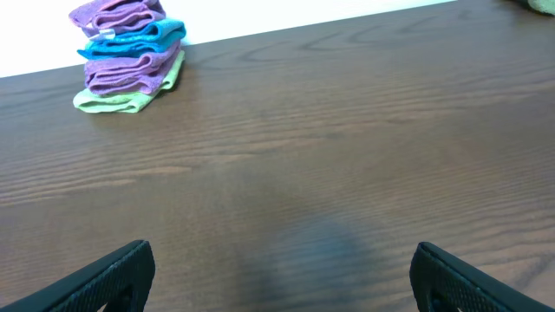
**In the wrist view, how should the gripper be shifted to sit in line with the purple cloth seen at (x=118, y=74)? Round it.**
23 cm to the left; 0 cm up.

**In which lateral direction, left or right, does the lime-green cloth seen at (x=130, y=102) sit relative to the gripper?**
Left.

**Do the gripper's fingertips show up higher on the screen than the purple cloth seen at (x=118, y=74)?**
No.

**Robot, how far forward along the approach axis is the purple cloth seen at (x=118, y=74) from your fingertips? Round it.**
33 cm.

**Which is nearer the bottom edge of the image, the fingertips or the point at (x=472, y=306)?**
The point at (x=472, y=306).

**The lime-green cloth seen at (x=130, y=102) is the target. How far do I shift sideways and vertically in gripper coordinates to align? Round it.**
21 cm to the left; 3 cm down.

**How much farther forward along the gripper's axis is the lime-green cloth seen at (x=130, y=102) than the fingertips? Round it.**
32 cm.

